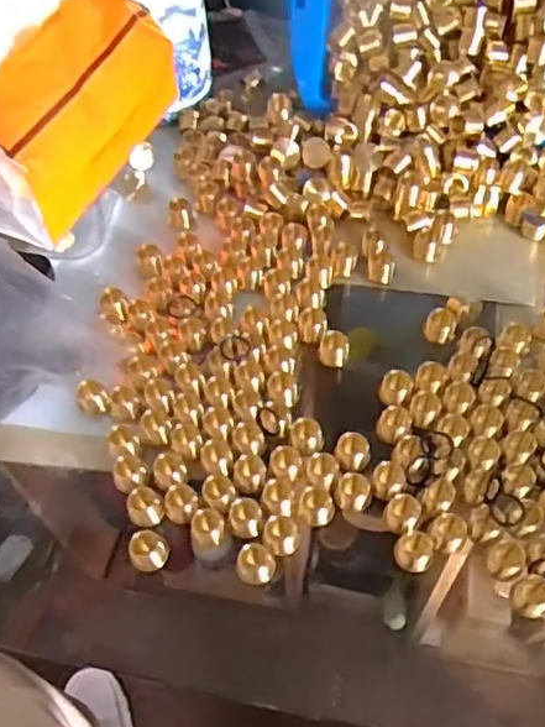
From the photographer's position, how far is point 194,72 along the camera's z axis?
57.3cm

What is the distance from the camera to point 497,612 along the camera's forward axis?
73.9 cm

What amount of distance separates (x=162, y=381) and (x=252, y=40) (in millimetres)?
393

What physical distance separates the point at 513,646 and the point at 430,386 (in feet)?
1.709

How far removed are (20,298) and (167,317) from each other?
136 millimetres

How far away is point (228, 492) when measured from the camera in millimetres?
399

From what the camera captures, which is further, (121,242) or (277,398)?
(121,242)

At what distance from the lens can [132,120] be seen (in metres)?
0.460

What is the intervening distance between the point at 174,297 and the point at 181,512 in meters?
0.153

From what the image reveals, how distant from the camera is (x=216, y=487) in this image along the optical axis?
1.311ft

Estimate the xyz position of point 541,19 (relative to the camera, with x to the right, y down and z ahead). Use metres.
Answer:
(0.192, -0.243, 0.518)

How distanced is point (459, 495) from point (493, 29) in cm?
34.7

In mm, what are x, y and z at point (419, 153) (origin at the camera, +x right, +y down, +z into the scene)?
(107, -150, 519)

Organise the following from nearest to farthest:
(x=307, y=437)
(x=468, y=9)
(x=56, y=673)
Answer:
1. (x=307, y=437)
2. (x=468, y=9)
3. (x=56, y=673)

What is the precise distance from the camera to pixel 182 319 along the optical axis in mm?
473

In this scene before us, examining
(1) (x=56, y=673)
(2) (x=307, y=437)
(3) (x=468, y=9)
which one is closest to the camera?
(2) (x=307, y=437)

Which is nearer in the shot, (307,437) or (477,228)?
(307,437)

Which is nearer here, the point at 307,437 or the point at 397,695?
the point at 307,437

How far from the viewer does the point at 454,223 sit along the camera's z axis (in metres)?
0.511

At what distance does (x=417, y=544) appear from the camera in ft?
1.251

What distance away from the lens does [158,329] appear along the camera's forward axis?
0.470m

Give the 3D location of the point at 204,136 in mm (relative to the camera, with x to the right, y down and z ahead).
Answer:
(-53, -177, 569)

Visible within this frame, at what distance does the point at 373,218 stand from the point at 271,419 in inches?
7.05
